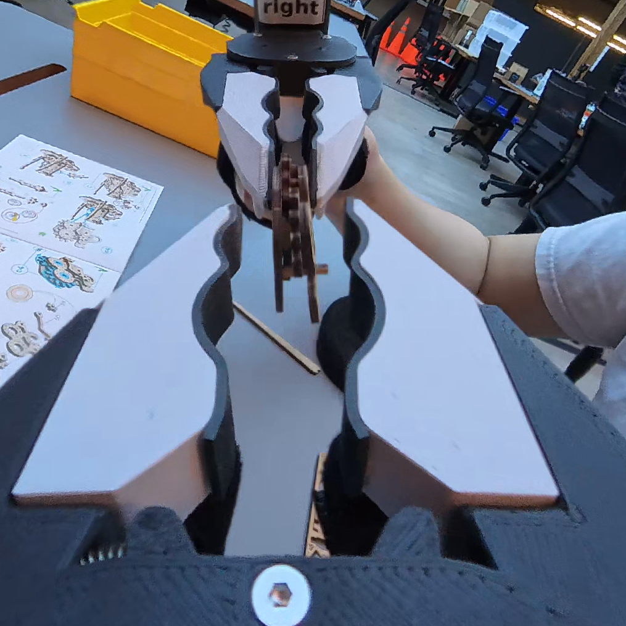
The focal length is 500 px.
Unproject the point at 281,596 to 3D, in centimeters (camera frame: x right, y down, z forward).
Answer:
(-0.3, 2.9, 5.7)

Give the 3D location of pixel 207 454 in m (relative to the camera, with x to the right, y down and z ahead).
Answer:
(-0.015, 0.019, 0.074)

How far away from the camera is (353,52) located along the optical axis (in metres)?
0.26

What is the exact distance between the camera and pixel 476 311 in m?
0.10

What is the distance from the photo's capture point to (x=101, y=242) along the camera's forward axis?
38.8 cm

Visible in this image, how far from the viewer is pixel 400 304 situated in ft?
0.31

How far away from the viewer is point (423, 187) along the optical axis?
350.2 centimetres

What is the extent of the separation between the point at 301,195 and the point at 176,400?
0.334ft

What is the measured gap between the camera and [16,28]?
0.63m

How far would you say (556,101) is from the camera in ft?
10.83

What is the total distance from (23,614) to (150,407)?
29 mm

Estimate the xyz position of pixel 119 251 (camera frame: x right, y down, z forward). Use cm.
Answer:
(-15.5, -5.2, 39.0)

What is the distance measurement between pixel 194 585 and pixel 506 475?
4.1cm

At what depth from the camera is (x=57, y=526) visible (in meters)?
0.06

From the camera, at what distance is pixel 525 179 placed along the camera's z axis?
4.15 m

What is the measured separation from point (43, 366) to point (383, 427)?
0.183 ft
